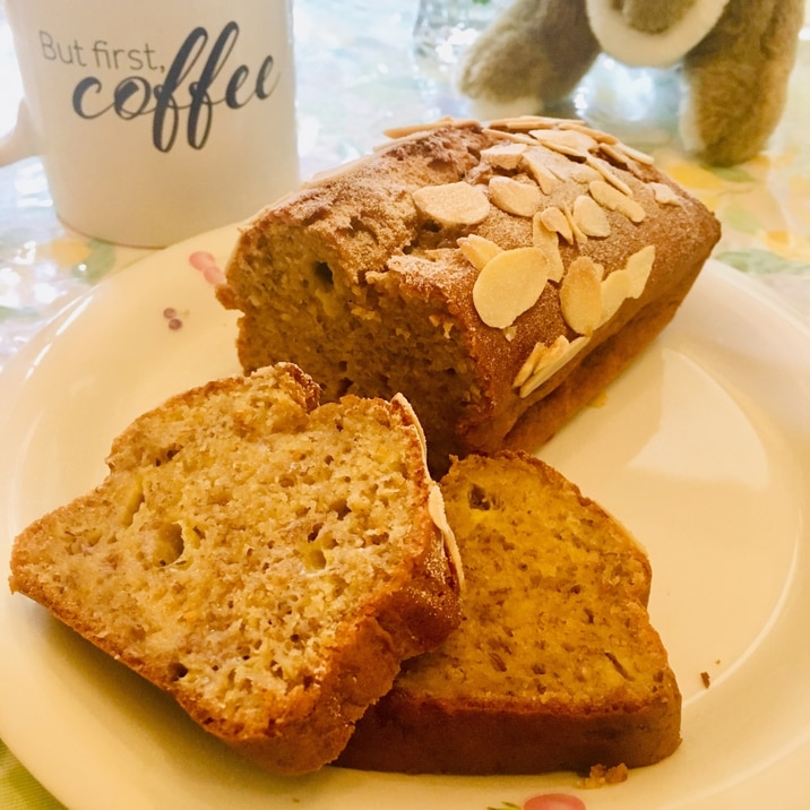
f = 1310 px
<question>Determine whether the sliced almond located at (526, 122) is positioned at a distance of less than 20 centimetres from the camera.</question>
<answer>Nope</answer>
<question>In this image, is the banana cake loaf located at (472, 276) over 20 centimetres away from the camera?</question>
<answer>Yep</answer>
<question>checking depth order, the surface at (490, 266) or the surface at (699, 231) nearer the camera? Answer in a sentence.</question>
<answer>In the depth comparison of the surface at (490, 266) and the surface at (699, 231), the closer one is the surface at (490, 266).</answer>
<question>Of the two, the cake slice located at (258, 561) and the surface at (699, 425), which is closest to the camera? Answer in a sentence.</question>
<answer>Of the cake slice located at (258, 561) and the surface at (699, 425), the shallower in depth is the cake slice located at (258, 561).</answer>
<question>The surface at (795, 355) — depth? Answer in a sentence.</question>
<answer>The range from the camera to the surface at (795, 355) is 34.3 centimetres.</answer>
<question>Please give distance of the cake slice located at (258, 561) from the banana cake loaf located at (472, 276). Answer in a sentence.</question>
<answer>The 3D distance between the cake slice located at (258, 561) and the banana cake loaf located at (472, 276) comes to 8.4 centimetres.</answer>
